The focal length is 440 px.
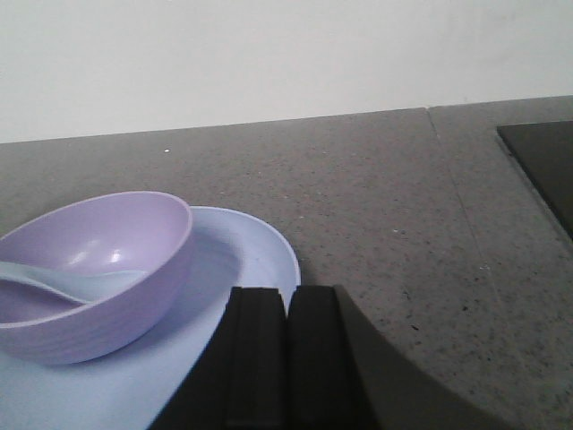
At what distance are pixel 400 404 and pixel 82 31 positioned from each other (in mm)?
675

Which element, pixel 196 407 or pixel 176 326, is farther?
pixel 176 326

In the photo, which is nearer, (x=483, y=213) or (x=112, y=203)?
(x=112, y=203)

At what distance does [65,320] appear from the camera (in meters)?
0.203

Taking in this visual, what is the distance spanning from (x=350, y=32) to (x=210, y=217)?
0.338 m

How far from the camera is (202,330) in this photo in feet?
0.871

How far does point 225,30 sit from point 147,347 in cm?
44.5

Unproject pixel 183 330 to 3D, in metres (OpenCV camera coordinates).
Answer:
(-0.062, 0.078, 0.267)

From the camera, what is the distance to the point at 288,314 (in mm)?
101

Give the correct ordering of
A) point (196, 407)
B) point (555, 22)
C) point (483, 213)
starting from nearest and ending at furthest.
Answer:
point (196, 407) → point (483, 213) → point (555, 22)

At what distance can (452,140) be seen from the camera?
18.81 inches

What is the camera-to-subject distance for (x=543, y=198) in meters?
0.356

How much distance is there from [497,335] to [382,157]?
0.831 ft

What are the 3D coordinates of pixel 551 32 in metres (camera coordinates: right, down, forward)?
(0.308, -0.197, 0.524)

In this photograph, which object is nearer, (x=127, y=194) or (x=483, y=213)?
(x=127, y=194)

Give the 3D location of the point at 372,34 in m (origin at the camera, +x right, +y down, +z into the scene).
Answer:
(0.106, -0.207, 0.555)

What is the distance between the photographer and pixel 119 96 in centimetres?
64.8

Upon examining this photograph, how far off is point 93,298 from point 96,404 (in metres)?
0.066

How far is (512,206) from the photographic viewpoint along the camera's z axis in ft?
1.152

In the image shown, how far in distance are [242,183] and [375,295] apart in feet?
0.717

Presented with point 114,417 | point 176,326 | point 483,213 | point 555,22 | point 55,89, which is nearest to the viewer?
point 114,417

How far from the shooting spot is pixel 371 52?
1.854 ft

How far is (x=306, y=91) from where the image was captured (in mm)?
602
